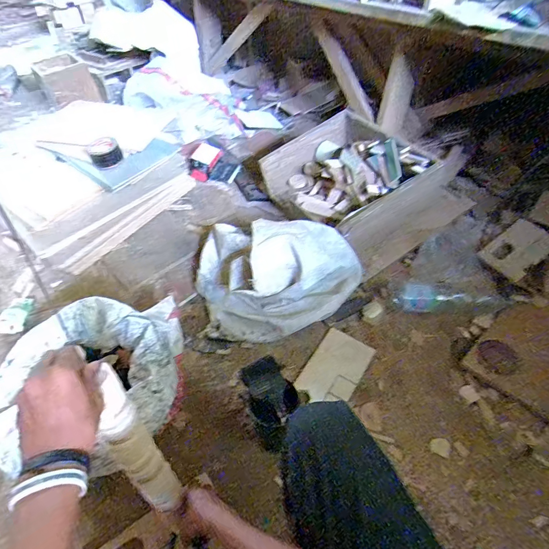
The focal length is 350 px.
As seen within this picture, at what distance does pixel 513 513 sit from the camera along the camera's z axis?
0.680 meters

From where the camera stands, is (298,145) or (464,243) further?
(298,145)

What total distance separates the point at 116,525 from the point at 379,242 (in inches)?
38.61

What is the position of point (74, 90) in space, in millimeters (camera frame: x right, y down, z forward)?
(-925, -852, 1617)

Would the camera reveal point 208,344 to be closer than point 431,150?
Yes

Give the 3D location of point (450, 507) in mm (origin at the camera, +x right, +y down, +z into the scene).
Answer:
(350, 465, 698)

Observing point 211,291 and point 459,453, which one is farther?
point 211,291

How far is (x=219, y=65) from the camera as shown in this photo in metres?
1.894

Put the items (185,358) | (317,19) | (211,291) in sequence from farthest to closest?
1. (317,19)
2. (211,291)
3. (185,358)

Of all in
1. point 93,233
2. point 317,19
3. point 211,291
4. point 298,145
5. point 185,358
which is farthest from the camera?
point 317,19

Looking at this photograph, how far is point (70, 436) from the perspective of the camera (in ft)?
1.106

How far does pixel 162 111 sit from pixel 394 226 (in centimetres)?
116.7

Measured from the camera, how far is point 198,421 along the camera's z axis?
810mm

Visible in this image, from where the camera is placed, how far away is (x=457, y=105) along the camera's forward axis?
1228 millimetres

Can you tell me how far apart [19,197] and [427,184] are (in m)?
1.349

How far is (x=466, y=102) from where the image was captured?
3.867 feet

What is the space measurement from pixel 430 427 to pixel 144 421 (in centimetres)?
62.3

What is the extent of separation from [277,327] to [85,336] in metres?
0.467

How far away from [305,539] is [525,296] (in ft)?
2.947

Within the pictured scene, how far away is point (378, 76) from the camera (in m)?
1.323

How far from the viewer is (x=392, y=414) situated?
0.820 m

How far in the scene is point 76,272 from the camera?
3.598 feet

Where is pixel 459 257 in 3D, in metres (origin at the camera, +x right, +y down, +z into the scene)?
(0.548, -0.051, 1.038)
